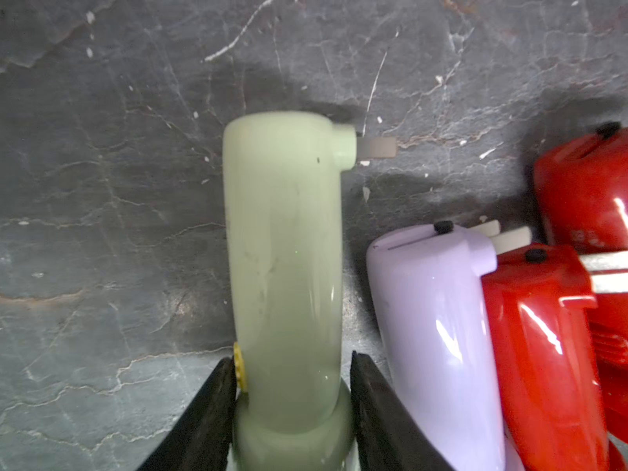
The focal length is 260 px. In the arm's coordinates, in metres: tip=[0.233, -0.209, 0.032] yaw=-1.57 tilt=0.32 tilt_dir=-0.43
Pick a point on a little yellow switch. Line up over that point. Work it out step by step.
Little yellow switch: at (239, 368)
Where the gripper would land: (288, 341)
Offset right in the image ≈ -0.017 m
Offset up in the image ≈ 0.019 m (measured parallel to the ground, though from here the point appears below the landing spot)
Image right, in the arm's axes = (cos(yaw), sin(yaw)) = (cos(-1.57), sin(-1.57)) = (0.001, -1.000)
Image up, in the arm's axes = (-sin(yaw), cos(yaw)) = (1.000, 0.001)
Move = offset right · image right + offset up · image up = -0.017 · (0.001, -1.000) + 0.019 · (1.000, 0.001) = (0.019, 0.017) m
Target = tip + move = (0.233, -0.209) + (0.019, 0.017) = (0.252, -0.192) m
Length of the move = √(0.019² + 0.017²) = 0.025 m
Lined up before the move (within 0.02 m)? 0.025 ≥ 0.02, so no
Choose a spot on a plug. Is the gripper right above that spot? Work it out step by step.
Plug: at (376, 146)
Where the gripper would land: (288, 341)
Offset right in the image ≈ 0.035 m
Offset up in the image ≈ 0.076 m
Image right, in the arm's axes = (cos(yaw), sin(yaw)) = (cos(-1.57), sin(-1.57)) = (0.001, -1.000)
Image up, in the arm's axes = (-sin(yaw), cos(yaw)) = (1.000, 0.001)
Move = offset right · image right + offset up · image up = 0.035 · (0.001, -1.000) + 0.076 · (1.000, 0.001) = (0.076, -0.035) m
Target = tip + move = (0.233, -0.209) + (0.076, -0.035) = (0.309, -0.244) m
Length of the move = √(0.076² + (-0.035)²) = 0.084 m
Lined up (within 0.02 m)? 0.084 ≥ 0.02, so no
